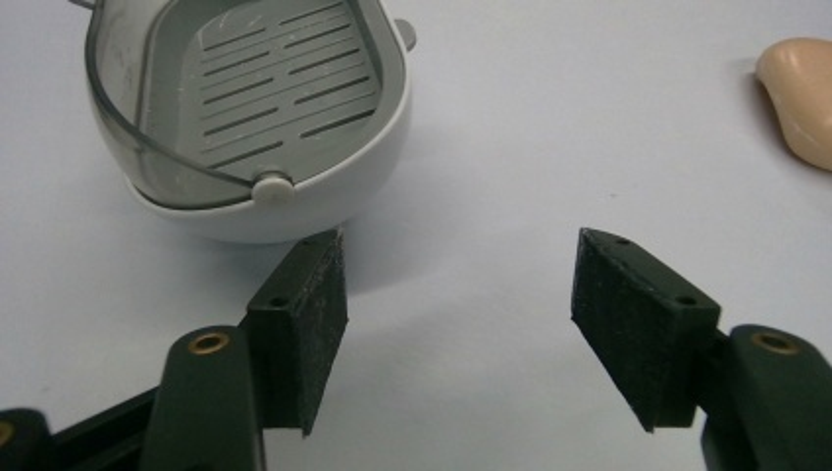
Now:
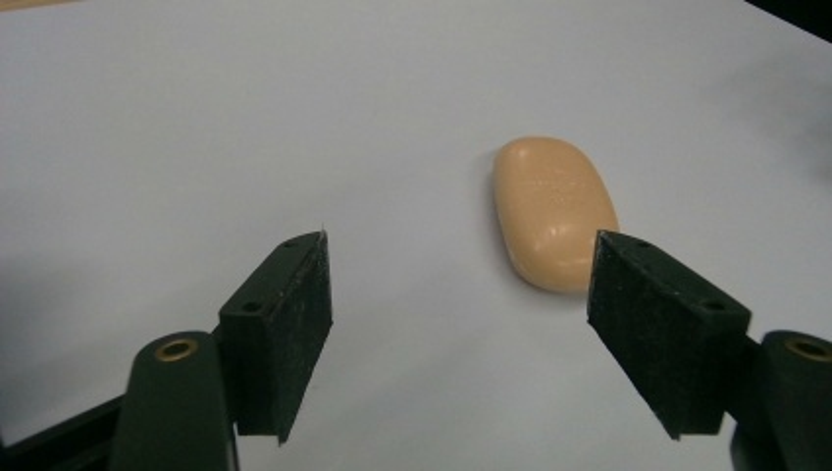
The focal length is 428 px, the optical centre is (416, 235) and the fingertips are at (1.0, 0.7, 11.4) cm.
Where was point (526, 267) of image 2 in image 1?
[816, 138]
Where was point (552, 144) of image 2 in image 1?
[823, 47]
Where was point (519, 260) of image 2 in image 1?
[806, 131]
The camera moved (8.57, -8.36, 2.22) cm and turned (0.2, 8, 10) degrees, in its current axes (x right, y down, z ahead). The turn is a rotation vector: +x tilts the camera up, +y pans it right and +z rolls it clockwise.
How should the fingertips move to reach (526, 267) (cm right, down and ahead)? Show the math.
Same point in image 1: (816, 138)
Lens distortion: small
Corrected for the turn = (816, 138) rotated by (-0.2, -8, -10) degrees = (697, 94)
Shift in y = 94 − 267 = -173 px
Pixels from centre = 94 − 235 = -141 px
Depth = (focal length × move down − pixels from centre × move ahead) ÷ shift = (428 × (-8.36) − (-141) × 2.22) ÷ (-173) = (-3578.08 − (-313.02)) ÷ (-173) = -3265.06 ÷ (-173) = 18.9 cm
Right of the camera = (x − centre x) × depth ÷ focal length = (526 − 416) × 18.9 ÷ 428 = 4.9 cm
Down from the camera = (y − centre y) × depth ÷ focal length = (267 − 235) × 18.9 ÷ 428 = 1.4 cm
From the fingertips = (right, down, depth) − fingertips = (4.9, 1.4, 18.9) − (1.0, 0.7, 11.4) = (3.9, 0.7, 7.5) cm
Would closing now pinch that exact spot? no
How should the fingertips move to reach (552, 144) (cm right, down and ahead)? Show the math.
Same point in image 1: (823, 47)
Lens distortion: small
Corrected for the turn = (823, 47) rotated by (-0.2, -8, -10) degrees = (689, 13)
Shift in x = 689 − 552 = 137 px
Pixels from centre = 689 − 416 = 273 px
Depth = (focal length × move right − pixels from centre × move ahead) ÷ shift = (428 × 8.57 − 273 × 2.22) ÷ 137 = (3667.96 − 606.06) ÷ 137 = 3061.9 ÷ 137 = 22.3 cm
Right of the camera = (x − centre x) × depth ÷ focal length = (552 − 416) × 22.3 ÷ 428 = 7.1 cm
Down from the camera = (y − centre y) × depth ÷ focal length = (144 − 235) × 22.3 ÷ 428 = -4.7 cm
From the fingertips = (right, down, depth) − fingertips = (7.1, -4.7, 22.3) − (1.0, 0.7, 11.4) = (6.1, -5.4, 10.9) cm
Would closing now pinch that exact spot? no
